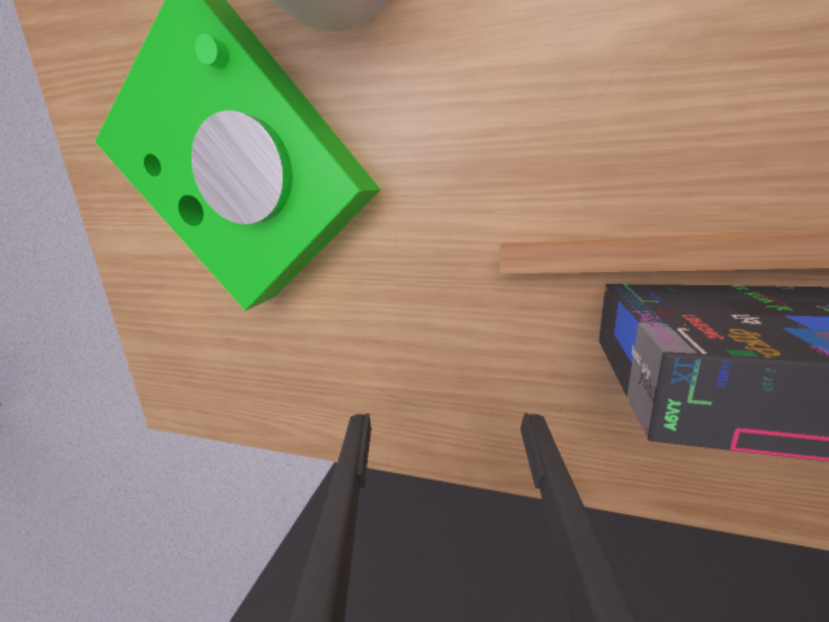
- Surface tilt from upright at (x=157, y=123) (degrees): 90
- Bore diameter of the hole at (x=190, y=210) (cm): 1.6
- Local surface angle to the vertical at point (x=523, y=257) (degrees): 90
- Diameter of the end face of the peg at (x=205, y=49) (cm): 1.1
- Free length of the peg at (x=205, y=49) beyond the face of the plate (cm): 0.7
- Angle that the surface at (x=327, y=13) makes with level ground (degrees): 90
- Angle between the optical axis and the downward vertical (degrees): 24
